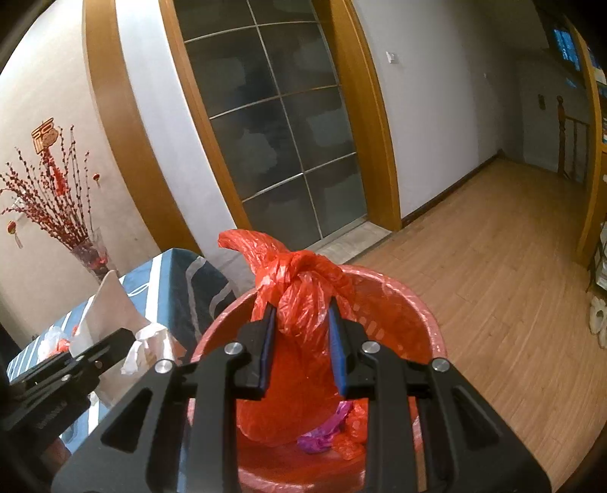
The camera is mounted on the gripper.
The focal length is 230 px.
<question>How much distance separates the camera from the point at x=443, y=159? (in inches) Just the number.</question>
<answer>64.2</answer>
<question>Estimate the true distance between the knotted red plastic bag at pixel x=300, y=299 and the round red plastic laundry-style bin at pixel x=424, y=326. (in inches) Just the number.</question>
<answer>6.3</answer>
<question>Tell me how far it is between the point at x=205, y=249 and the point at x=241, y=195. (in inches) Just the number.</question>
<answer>17.0</answer>
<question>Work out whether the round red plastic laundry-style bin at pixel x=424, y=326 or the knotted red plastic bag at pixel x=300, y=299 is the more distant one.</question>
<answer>round red plastic laundry-style bin</answer>
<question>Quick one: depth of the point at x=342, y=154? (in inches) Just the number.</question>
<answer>58.5</answer>
